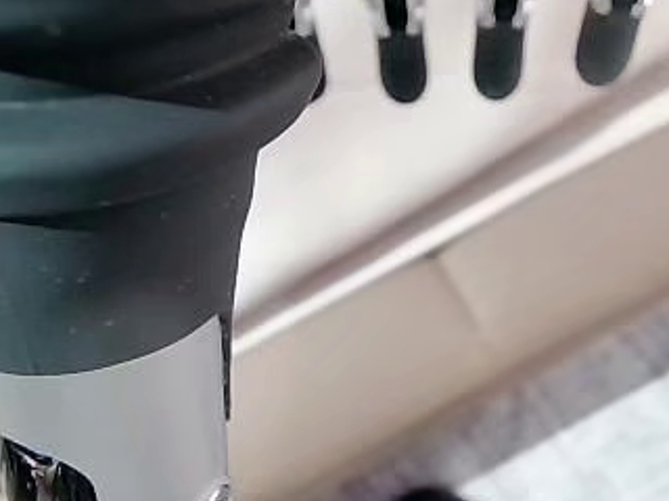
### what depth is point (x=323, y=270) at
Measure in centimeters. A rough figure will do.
35 centimeters.

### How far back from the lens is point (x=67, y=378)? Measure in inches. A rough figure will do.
3 inches.

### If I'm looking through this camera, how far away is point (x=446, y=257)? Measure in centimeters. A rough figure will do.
36 centimeters.

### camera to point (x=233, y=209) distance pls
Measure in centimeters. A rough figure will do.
7 centimeters.

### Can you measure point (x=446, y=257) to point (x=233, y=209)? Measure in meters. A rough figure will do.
0.30 meters.

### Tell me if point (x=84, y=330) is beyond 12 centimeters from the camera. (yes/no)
No.

